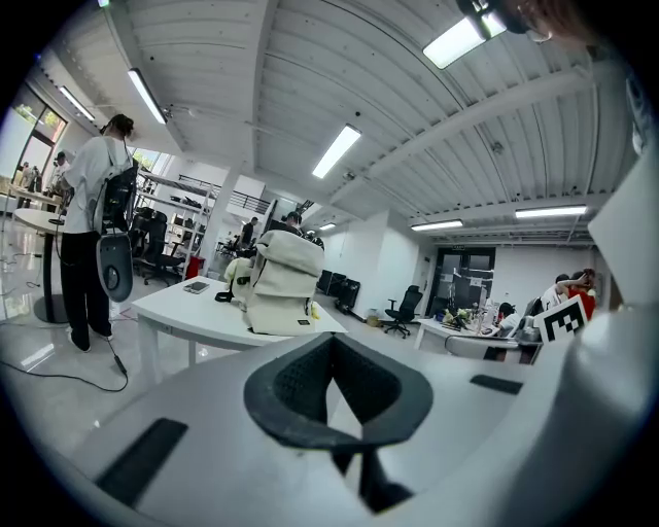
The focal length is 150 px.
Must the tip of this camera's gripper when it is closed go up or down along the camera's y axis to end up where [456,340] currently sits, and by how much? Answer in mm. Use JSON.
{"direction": "down", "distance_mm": 57}

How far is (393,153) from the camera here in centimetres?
187.0

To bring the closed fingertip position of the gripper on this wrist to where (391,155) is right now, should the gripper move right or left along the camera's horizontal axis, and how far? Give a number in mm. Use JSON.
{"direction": "right", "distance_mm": 861}

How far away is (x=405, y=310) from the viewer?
3289 millimetres

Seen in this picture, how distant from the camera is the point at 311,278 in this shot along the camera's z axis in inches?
25.63

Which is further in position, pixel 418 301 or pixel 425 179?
pixel 418 301

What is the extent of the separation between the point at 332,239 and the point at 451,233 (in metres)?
3.88

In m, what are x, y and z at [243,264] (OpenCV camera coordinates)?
(-0.352, 0.015, 0.575)

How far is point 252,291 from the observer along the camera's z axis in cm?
52.3

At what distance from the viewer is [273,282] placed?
0.55 m

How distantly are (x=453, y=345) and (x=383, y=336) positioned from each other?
3.23 meters

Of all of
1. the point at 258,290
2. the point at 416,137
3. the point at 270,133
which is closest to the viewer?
the point at 258,290

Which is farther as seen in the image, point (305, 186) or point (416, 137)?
point (305, 186)

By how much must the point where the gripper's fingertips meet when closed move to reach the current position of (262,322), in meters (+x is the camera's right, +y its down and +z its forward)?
(-0.234, 0.151, 0.353)

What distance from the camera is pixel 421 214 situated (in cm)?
348.1

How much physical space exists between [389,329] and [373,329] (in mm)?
489

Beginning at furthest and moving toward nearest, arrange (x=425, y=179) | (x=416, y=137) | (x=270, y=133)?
(x=425, y=179) → (x=270, y=133) → (x=416, y=137)

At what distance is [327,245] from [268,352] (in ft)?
18.48

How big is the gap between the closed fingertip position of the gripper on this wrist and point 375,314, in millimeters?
3895

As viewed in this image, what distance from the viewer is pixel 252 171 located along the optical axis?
10.028 ft

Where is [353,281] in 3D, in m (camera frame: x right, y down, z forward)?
(0.584, 0.556, 3.991)

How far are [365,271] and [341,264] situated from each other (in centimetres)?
105.1

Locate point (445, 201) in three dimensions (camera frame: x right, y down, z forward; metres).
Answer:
(2.394, -1.243, 2.722)

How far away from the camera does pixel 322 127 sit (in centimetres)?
178.9

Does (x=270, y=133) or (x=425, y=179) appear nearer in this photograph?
(x=270, y=133)

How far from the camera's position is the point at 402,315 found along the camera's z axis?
3.21m

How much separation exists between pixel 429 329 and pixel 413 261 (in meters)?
3.46
